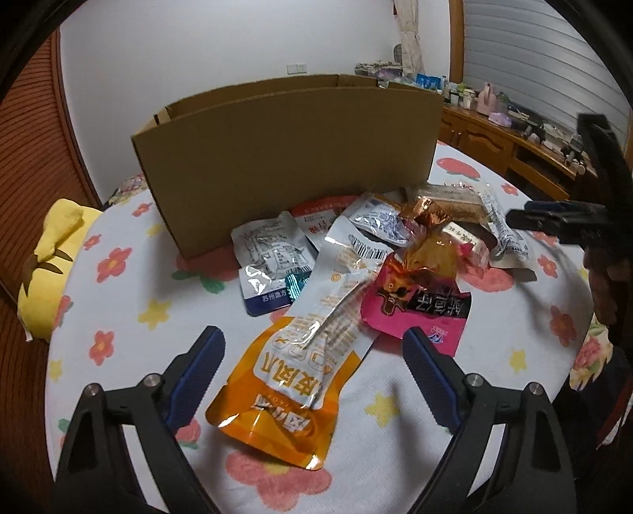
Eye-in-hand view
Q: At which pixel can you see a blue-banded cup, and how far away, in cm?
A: not in view
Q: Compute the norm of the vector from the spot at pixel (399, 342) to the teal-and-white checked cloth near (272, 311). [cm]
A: can't see any teal-and-white checked cloth
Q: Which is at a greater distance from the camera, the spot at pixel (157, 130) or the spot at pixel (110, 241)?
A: spot at pixel (110, 241)
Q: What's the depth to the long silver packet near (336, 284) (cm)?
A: 14.9
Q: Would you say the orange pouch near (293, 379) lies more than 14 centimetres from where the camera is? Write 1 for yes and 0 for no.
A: 0
